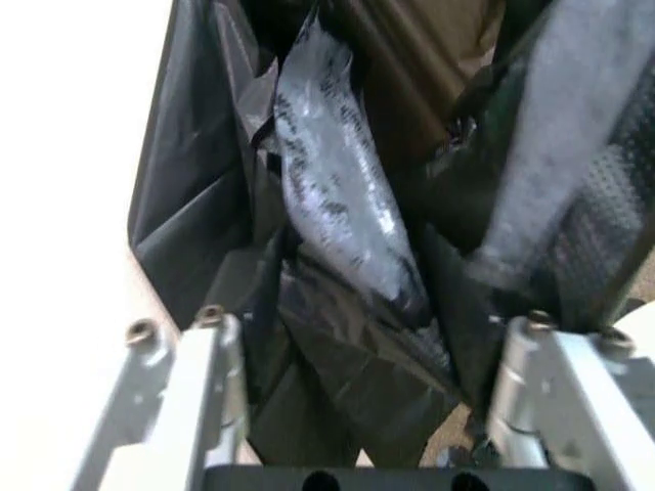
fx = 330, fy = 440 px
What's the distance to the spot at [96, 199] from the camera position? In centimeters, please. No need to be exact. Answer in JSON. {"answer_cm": 18}
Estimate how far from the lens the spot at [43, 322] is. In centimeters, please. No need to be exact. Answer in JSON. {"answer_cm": 17}
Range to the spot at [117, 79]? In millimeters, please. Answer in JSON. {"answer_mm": 185}
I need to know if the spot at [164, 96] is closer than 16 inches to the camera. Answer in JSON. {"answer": true}
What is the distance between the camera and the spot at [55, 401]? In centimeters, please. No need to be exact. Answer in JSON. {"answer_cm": 17}
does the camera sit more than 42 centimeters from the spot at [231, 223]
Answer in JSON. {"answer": false}
